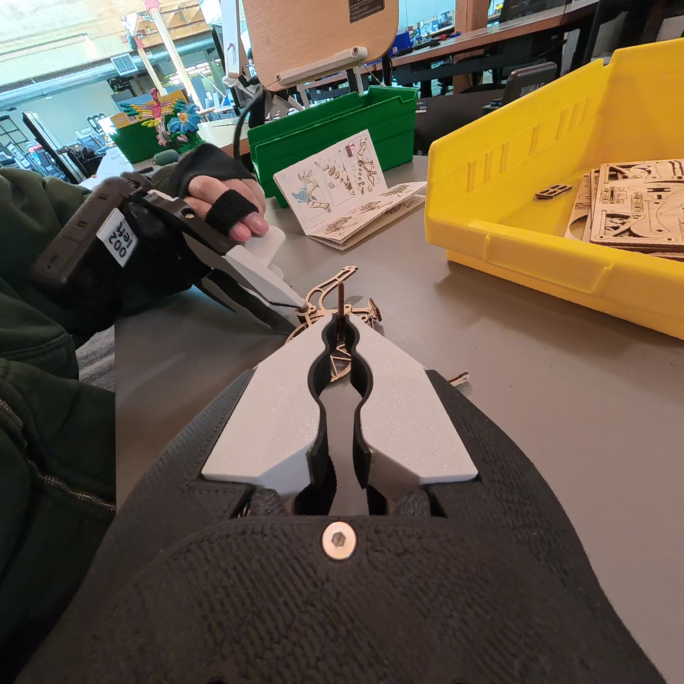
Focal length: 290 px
Tell me how far into the scene the green bin at column 333, row 122 sits, measured from the camera. (in inches) A rough figure will do.
Somewhere near 18 inches.
I want to know how far the open instruction booklet at column 348, row 185 is from the yellow bin at column 518, row 240. (in inches) A rough figure will do.
12 inches or so.
Please report how much more distance separates the camera from the open instruction booklet at column 348, row 185 than from the yellow bin at column 518, row 240. (in inches) A rough figure will do.
About 9 inches further away.
Camera-to-grey table at column 537, row 388 range, in inches? A rough figure will do.
The depth is 7 inches.
Say the depth of pixel column 74, row 550. (in inches) A rough figure will do.
Somewhere near 8 inches.
